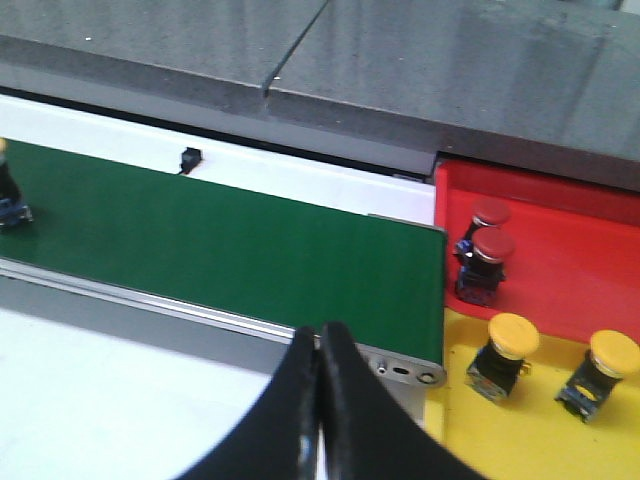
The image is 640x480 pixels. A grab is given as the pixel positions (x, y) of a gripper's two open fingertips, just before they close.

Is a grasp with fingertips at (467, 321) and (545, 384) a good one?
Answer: Yes

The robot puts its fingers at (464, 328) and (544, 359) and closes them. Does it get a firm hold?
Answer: Yes

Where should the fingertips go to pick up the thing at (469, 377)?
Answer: [[467, 333], [537, 375]]

